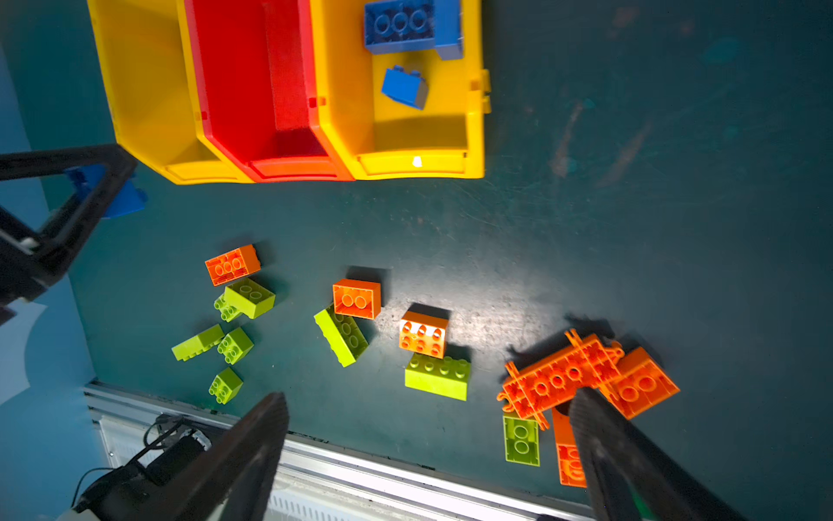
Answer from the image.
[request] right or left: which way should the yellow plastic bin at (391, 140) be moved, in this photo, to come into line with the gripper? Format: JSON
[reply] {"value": "right"}
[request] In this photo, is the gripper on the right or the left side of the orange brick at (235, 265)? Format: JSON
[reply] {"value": "right"}
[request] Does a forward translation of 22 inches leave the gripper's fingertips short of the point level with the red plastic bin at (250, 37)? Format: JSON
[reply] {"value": false}
